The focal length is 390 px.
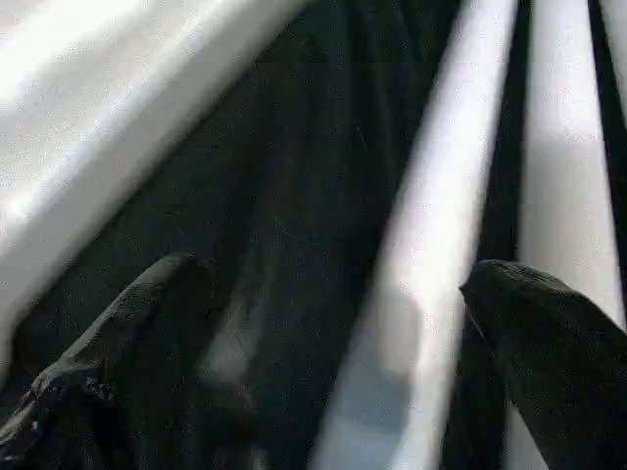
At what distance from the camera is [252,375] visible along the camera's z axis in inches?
6.19

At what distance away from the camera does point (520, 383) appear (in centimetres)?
7.4

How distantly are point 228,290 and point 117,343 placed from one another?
113mm

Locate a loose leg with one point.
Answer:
[421, 264]

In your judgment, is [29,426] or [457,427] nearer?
[29,426]

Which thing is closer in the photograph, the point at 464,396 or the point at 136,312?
the point at 136,312

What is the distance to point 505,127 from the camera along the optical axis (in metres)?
0.195

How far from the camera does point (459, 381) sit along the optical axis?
0.485 feet

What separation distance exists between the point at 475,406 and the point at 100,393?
13.4 cm

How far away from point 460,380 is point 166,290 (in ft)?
0.397

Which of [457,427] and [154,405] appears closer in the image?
[154,405]

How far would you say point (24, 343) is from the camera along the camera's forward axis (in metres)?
0.172

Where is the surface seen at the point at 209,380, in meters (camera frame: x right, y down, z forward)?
(-0.042, 0.058, 0.158)

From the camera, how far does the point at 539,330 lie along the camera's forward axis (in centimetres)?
7.0

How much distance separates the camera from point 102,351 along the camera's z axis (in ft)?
0.194

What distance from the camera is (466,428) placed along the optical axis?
142 millimetres

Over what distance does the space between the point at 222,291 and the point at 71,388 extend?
0.401 ft

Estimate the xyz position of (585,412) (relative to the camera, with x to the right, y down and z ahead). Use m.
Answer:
(0.043, 0.028, 0.061)
